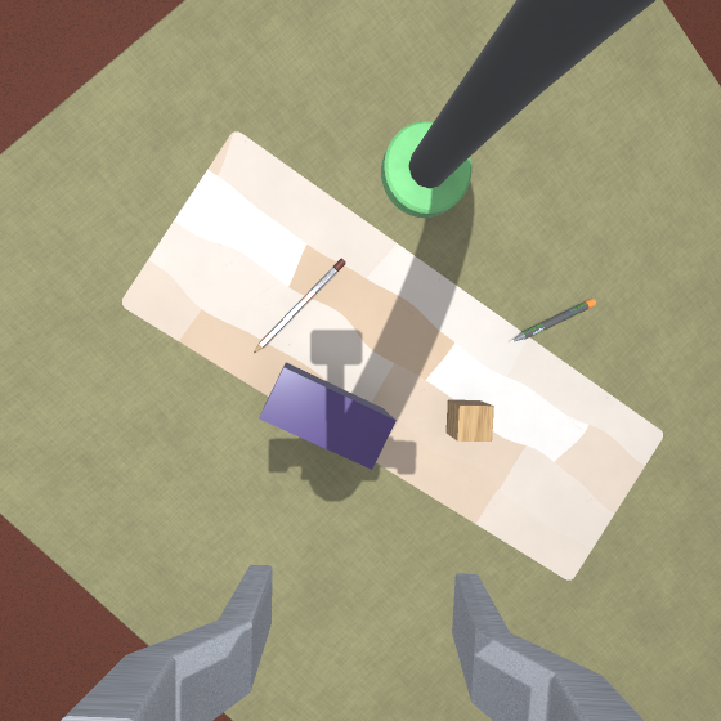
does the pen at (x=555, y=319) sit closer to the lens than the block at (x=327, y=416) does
No
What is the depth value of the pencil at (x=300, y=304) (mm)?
464mm
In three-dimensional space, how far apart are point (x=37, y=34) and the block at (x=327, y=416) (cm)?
141.8cm
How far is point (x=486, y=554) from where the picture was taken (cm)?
52.0cm
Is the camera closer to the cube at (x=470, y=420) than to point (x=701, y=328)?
Yes
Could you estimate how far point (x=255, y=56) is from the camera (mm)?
450mm
